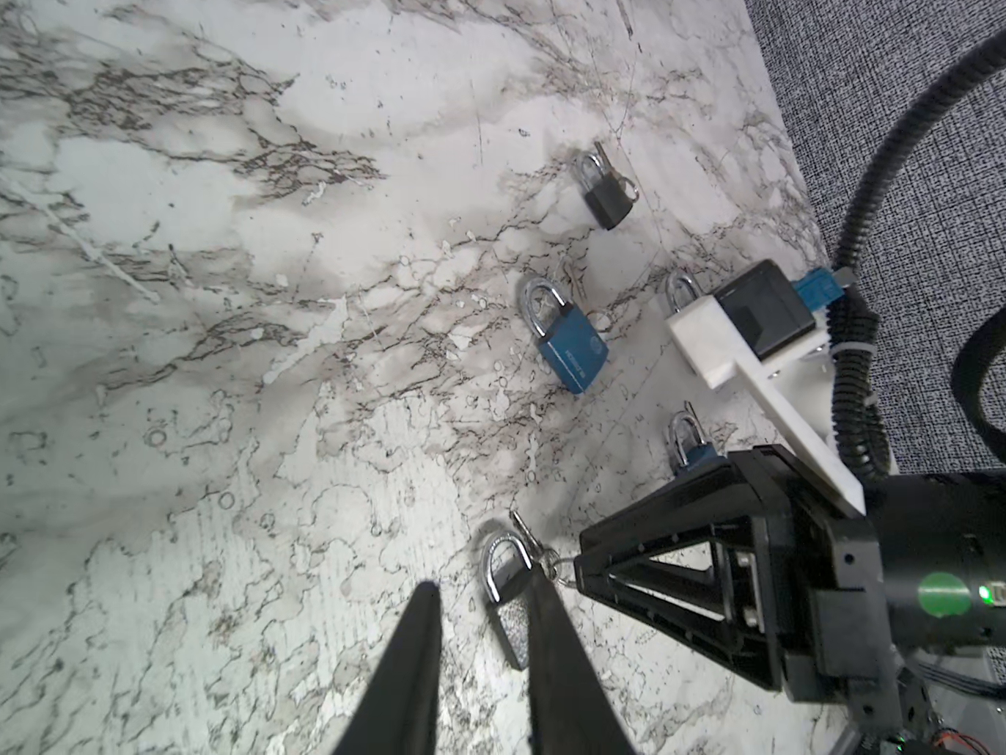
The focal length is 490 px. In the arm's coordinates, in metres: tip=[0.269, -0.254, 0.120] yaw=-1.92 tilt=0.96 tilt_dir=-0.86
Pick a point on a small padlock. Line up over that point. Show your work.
Small padlock: at (610, 194)
Going straight down, the gripper lands at: (478, 611)
Offset right in the image ≈ 0.180 m
Offset up in the image ≈ 0.206 m
Image right, in the arm's axes = (cos(yaw), sin(yaw)) = (cos(-1.92), sin(-1.92)) = (-0.342, -0.940)
Image up, in the arm's axes = (-sin(yaw), cos(yaw)) = (0.940, -0.342)
Move = offset right × image right + offset up × image up = 0.180 × (-0.342, -0.940) + 0.206 × (0.940, -0.342) = (0.132, -0.240) m
Target = tip + move = (0.269, -0.254) + (0.132, -0.240) = (0.401, -0.494) m
Distance to move = √(0.132² + (-0.240)²) = 0.274 m
Lined up before moving (within 0.02 m)? 0.274 ≥ 0.02, so no
